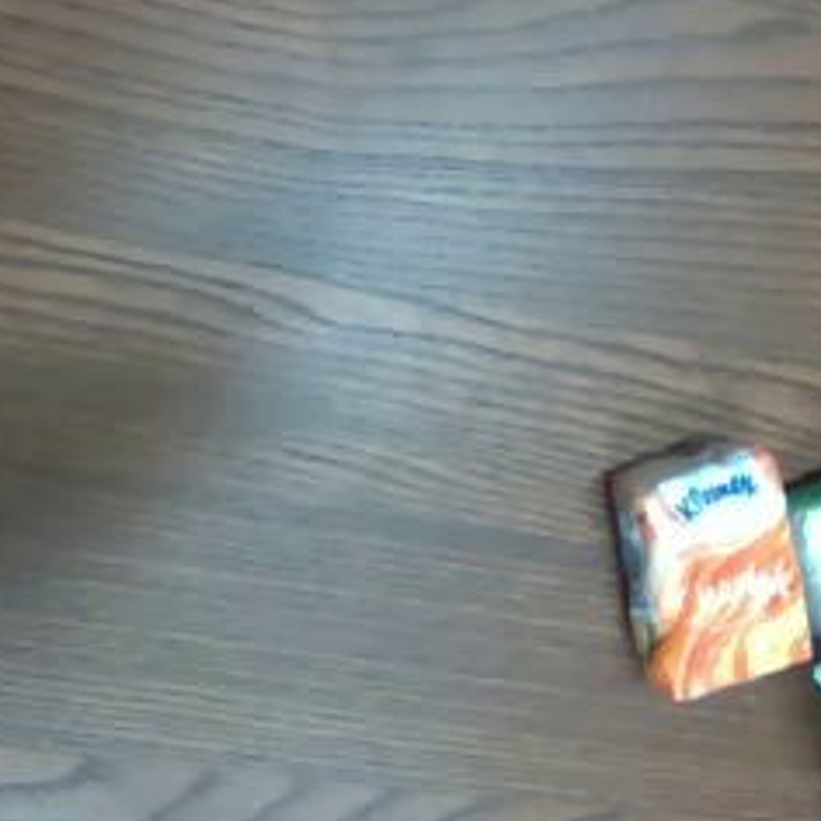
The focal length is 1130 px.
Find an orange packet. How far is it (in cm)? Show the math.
Position in the image: (714, 568)
Edge pixels: (684, 448), (731, 683)
Span in pixels = √((731 − 684)² + (683 − 448)²) = 240 px
Physical span ≈ 7.8 cm
Distance = focal length × physical span ÷ span in pixels = 1130 × 7.8 ÷ 240 = 36.7 cm
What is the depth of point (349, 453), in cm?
36.8
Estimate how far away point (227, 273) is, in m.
0.358
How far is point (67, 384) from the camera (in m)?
0.350
